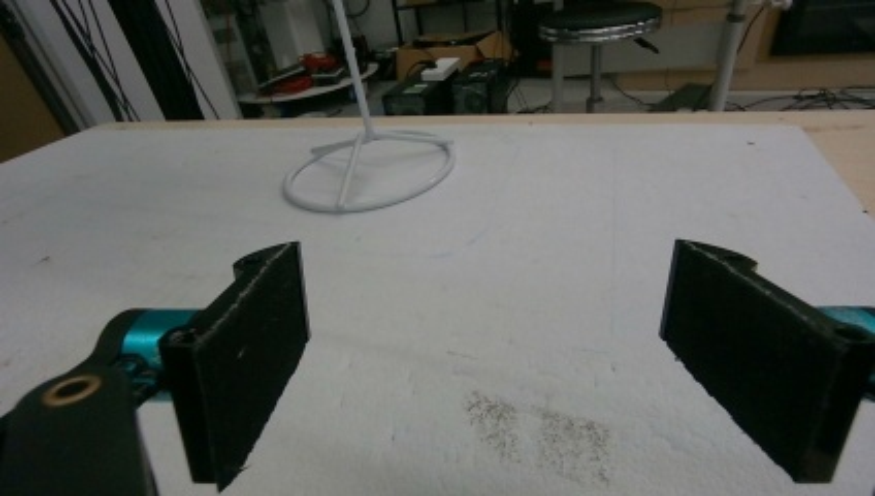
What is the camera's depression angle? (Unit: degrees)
35°
